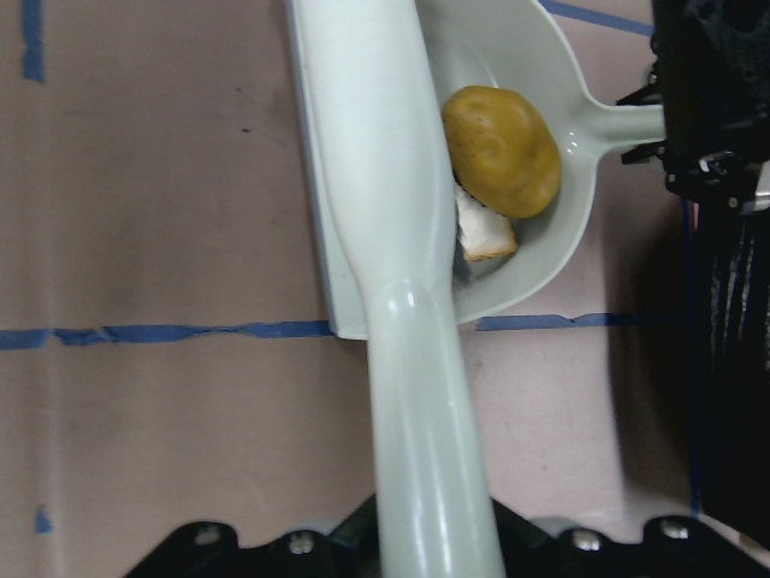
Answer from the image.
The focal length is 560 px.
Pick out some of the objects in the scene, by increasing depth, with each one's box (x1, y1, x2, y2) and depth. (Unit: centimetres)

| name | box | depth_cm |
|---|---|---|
| yellow potato | [442, 85, 562, 218] | 33.3 |
| white bread piece | [455, 183, 517, 261] | 37.3 |

